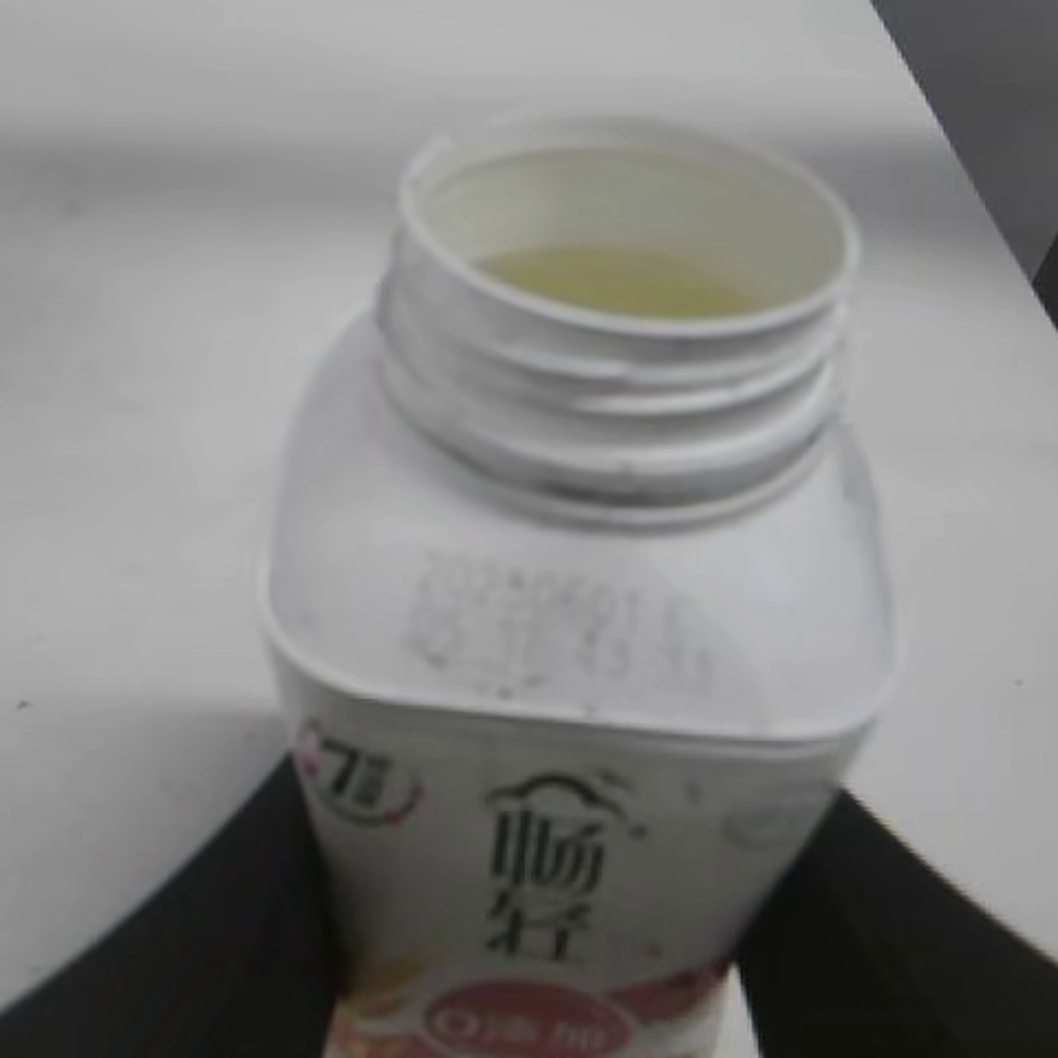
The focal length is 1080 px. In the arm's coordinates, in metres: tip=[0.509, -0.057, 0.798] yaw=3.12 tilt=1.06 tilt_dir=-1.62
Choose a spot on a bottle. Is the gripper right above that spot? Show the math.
Bottle: pixel (587, 660)
Going straight down, the gripper lands at: (523, 950)
Offset right in the picture ≈ -0.001 m
Offset up in the picture ≈ -0.008 m, ignoring height (the point only appears above the landing spot because of the viewpoint)
Picture right, in the arm's axes = (cos(yaw), sin(yaw)) = (cos(3.12), sin(3.12)) = (-1.000, 0.022)
Picture up, in the arm's axes = (-sin(yaw), cos(yaw)) = (-0.022, -1.000)
Move = offset right · picture right + offset up · picture up = -0.001 · (-1.000, 0.022) + (-0.008) · (-0.022, -1.000) = (0.001, 0.008) m
Goal = tip + move = (0.509, -0.057) + (0.001, 0.008) = (0.510, -0.049) m
Distance to move = √(0.001² + 0.008²) = 0.008 m
Lined up (within 0.02 m)? 0.008 < 0.02, so yes
